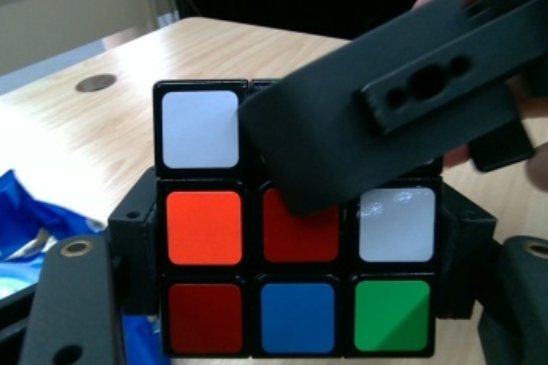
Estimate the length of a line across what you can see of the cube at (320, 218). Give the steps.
Real size ≈ 5.9 cm
Endpoints: (156, 220), (439, 217)
Size in pixels = √((439 - 156)² + (220 - 217)²) = 283 px
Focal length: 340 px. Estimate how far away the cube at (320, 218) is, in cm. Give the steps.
Depth = focal length · real size / size in pixels = 340 · 5.9 / 283 = 7.1 cm
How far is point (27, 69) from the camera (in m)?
1.411
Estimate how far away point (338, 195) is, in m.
0.071
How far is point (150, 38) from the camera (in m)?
0.523
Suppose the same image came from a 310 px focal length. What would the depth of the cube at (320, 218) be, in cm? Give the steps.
Depth = focal length · real size / size in pixels = 310 · 5.9 / 283 = 6.5 cm
